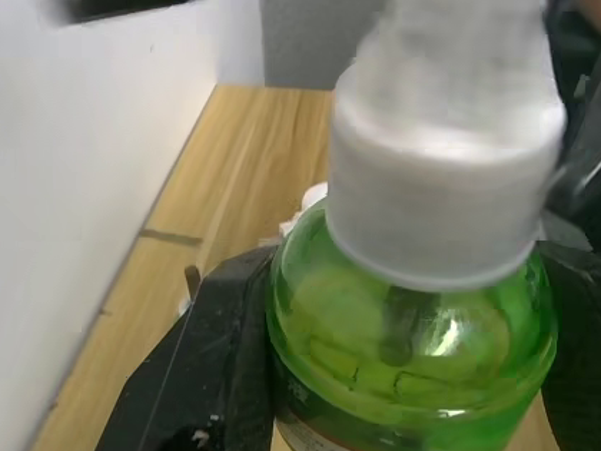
Range to the bottle near (414, 348)? Answer in a sentence.
Answer: The bottle near (414, 348) sits about 64 millimeters away.
Depth of the spot at pixel (527, 115) from the viewer? Tell me briefly.
Answer: Maybe 55 millimeters.
What distance separates the spot at pixel (143, 226) from the bottle near (414, 348)? Tell me briefly.
Answer: Straight line: 397 millimeters.
Where along the depth axis is the spot at pixel (564, 198), counting from the camera? Answer in a sentence.
Answer: The camera is 66 millimeters from the spot at pixel (564, 198).
The spot at pixel (143, 226) and the spot at pixel (208, 360): which one is nearer to the camera? Tell me briefly.
Answer: The spot at pixel (208, 360).
How far away from the viewer does the spot at pixel (221, 324) sit? Tell me briefly.
Answer: 69 millimeters.
I want to know how far the spot at pixel (564, 198) is from the spot at pixel (208, 360). Tell me briefly.
Answer: approx 46 millimeters
Please tell me the depth of the spot at pixel (384, 437) as seen from the camera. Answer in a sentence.
Answer: It's 69 millimeters away.
